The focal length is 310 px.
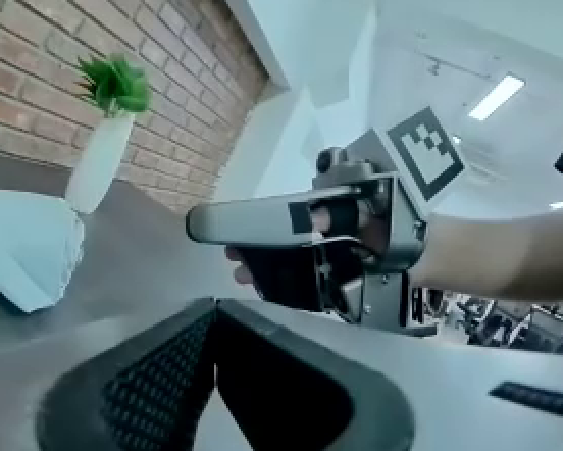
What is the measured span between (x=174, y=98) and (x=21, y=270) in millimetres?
837

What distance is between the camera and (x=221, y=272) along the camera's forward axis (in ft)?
2.114

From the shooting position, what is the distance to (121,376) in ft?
0.213

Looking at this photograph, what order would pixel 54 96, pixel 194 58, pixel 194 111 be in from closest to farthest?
pixel 54 96, pixel 194 58, pixel 194 111

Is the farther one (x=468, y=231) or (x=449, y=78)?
(x=449, y=78)

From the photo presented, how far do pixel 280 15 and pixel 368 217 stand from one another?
110.3cm

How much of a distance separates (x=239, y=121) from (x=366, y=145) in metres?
1.302

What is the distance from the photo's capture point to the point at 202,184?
137.2 centimetres

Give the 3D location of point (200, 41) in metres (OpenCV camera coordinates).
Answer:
(-0.251, -0.601, 0.868)

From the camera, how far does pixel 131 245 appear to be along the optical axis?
504 millimetres

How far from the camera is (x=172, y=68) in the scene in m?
0.818

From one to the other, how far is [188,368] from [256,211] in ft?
0.289

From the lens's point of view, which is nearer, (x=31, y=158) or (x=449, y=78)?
(x=31, y=158)

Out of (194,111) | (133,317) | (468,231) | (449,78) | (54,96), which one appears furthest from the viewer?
(449,78)

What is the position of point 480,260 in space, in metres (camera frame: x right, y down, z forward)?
(0.146, 0.030, 0.221)

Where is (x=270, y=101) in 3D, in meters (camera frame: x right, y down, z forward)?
(-0.042, -0.616, 1.457)

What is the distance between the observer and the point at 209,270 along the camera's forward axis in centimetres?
61.6

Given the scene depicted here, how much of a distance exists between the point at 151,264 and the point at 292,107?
1184 millimetres

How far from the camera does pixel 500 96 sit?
309.4cm

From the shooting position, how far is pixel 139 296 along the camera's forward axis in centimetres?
37.8

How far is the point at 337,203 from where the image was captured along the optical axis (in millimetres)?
196

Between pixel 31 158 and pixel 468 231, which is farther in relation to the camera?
pixel 31 158

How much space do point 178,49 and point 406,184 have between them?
2.896 ft
